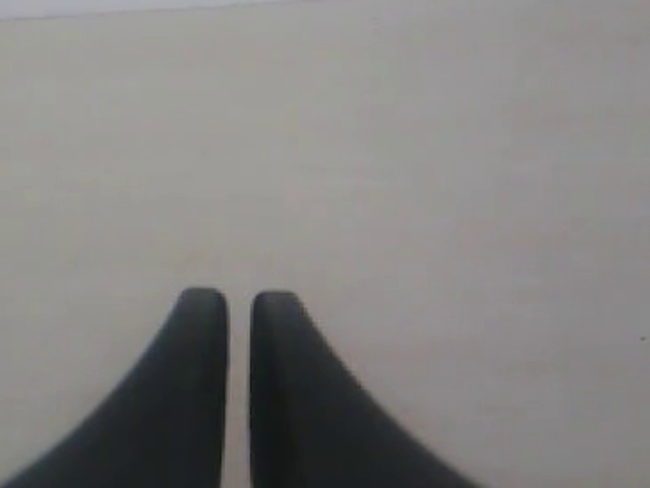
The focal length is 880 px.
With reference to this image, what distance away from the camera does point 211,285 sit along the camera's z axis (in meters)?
0.416

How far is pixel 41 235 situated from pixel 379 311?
0.594 ft

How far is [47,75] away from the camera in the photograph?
59.0 centimetres

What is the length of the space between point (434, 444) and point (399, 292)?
8.4cm

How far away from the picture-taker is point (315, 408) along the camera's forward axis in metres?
0.087

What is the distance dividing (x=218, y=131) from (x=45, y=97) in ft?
0.431

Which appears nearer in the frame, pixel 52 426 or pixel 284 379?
pixel 284 379

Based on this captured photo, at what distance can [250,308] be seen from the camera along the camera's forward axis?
4.32 inches

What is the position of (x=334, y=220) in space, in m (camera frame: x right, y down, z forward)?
(0.005, -0.012, 0.451)

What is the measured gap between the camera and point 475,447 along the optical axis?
1.122 ft

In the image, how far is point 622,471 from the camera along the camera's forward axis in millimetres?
334

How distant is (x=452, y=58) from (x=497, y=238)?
7.62 inches

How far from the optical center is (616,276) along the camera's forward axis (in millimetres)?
415

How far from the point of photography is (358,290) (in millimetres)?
411

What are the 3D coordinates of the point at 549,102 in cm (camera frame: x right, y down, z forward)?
(13.4, -8.5, 53.6)

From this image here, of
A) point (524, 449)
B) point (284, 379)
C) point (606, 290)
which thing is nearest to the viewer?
point (284, 379)

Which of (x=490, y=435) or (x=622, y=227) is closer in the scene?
(x=490, y=435)

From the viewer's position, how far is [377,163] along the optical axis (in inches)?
19.37

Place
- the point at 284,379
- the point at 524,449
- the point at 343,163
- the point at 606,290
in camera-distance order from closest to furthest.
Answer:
1. the point at 284,379
2. the point at 524,449
3. the point at 606,290
4. the point at 343,163

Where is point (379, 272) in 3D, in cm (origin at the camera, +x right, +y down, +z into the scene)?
(2.5, 1.3, 42.0)

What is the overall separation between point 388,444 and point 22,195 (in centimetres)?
43.5

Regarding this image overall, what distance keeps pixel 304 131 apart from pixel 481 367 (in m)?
0.201

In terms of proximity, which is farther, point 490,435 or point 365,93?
point 365,93
